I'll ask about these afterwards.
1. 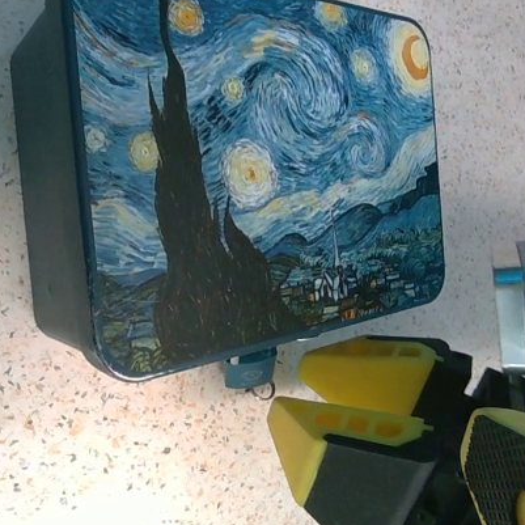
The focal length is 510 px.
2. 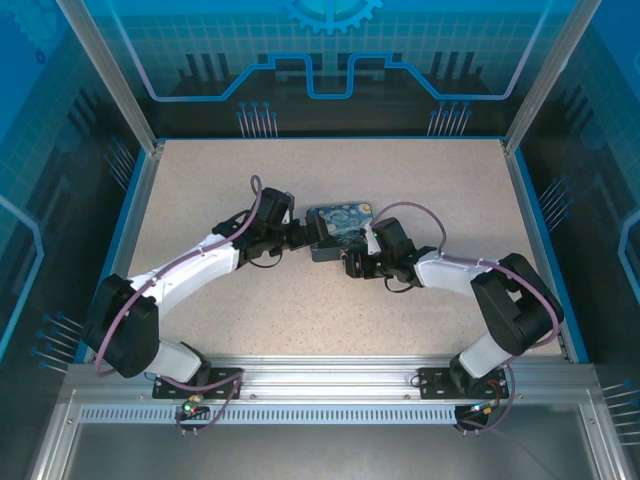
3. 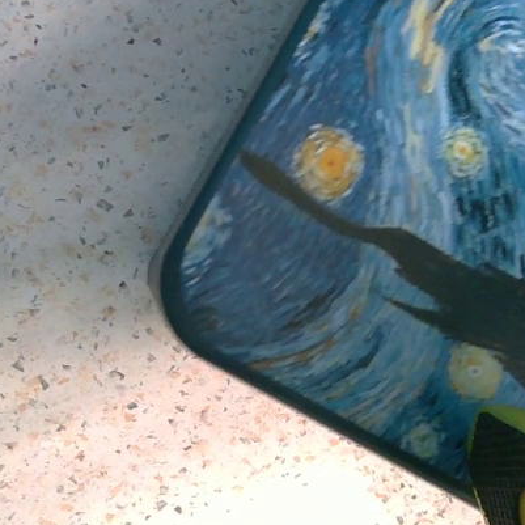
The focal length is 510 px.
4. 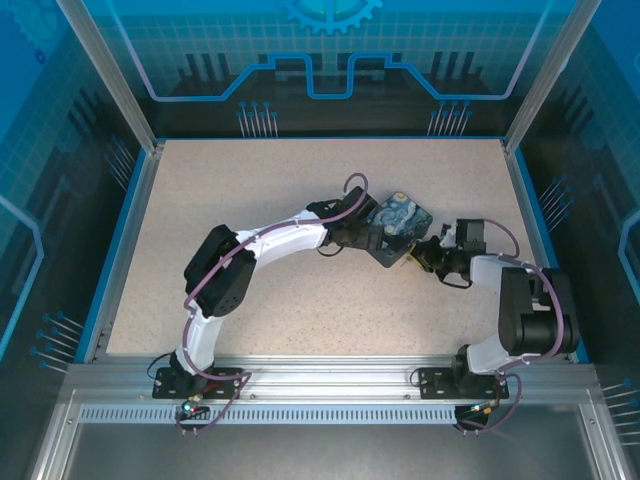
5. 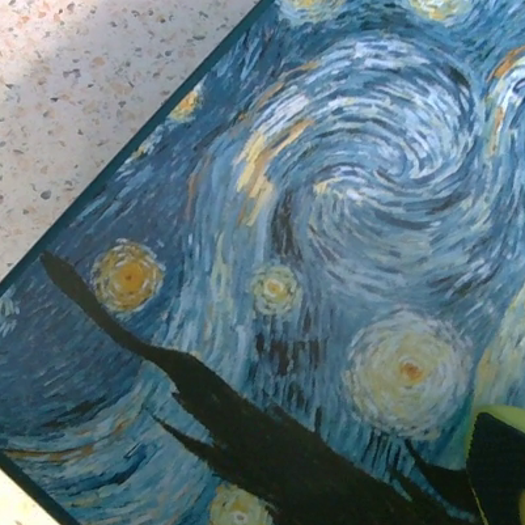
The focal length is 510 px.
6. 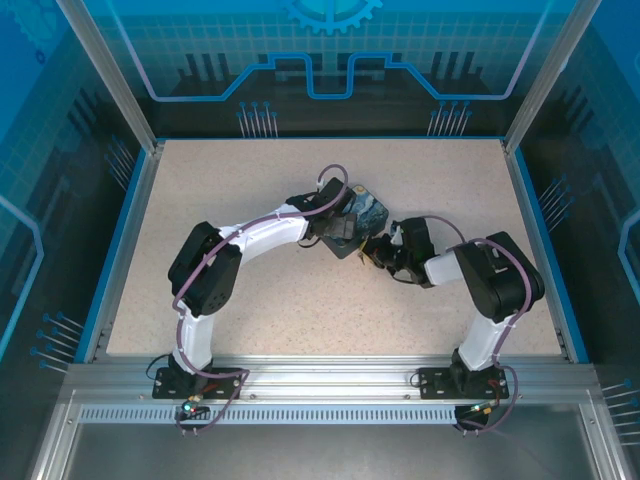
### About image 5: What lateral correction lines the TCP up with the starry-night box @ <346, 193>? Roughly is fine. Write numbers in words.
Right one inch

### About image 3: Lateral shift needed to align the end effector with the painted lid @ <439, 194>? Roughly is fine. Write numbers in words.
Right two inches

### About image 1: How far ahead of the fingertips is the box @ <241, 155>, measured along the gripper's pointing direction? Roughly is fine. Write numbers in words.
Four inches

